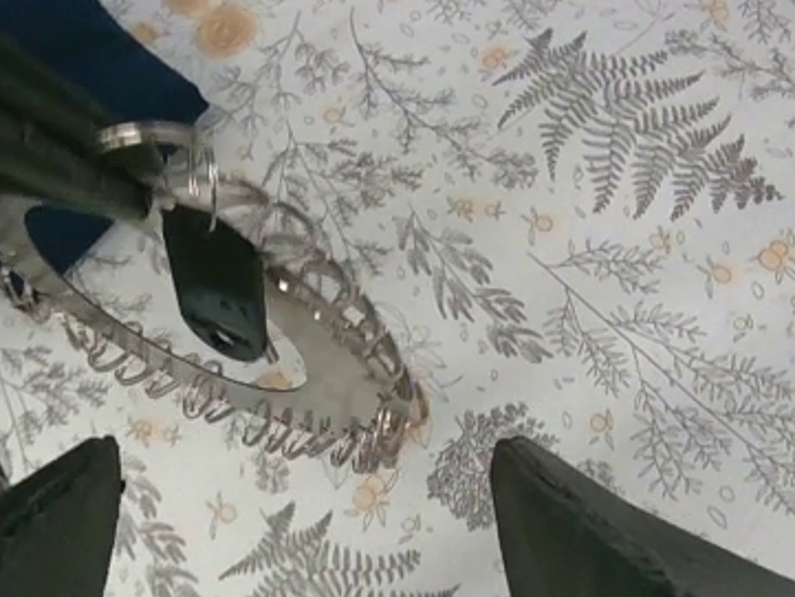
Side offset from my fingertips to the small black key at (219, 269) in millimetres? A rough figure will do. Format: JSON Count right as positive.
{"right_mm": -18}
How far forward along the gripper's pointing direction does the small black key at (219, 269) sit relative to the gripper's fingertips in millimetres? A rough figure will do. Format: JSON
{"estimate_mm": 40}
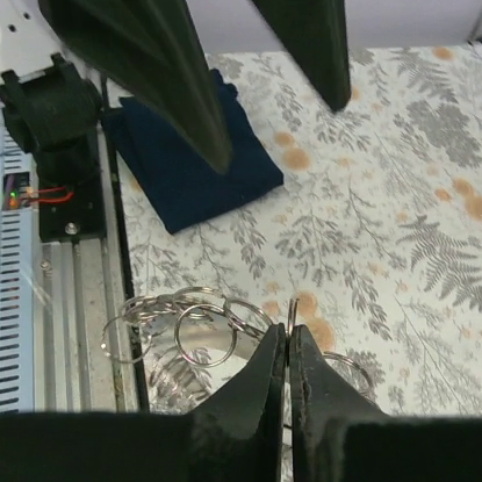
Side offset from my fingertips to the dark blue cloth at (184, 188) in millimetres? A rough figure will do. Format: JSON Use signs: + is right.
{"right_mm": -130}
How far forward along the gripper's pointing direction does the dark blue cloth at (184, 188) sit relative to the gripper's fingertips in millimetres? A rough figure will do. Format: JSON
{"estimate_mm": 349}
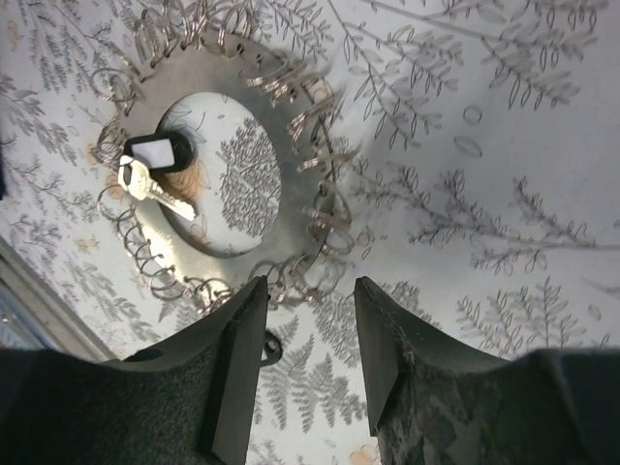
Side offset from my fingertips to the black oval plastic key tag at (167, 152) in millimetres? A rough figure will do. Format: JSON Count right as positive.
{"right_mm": -78}
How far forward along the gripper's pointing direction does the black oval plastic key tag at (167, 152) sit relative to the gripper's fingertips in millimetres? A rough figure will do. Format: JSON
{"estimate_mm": 84}
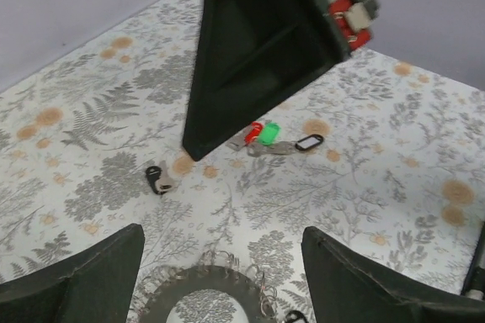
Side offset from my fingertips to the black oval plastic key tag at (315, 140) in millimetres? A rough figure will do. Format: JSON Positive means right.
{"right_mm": 131}
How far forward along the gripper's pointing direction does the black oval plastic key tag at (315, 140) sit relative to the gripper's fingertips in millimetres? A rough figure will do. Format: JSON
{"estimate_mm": 278}
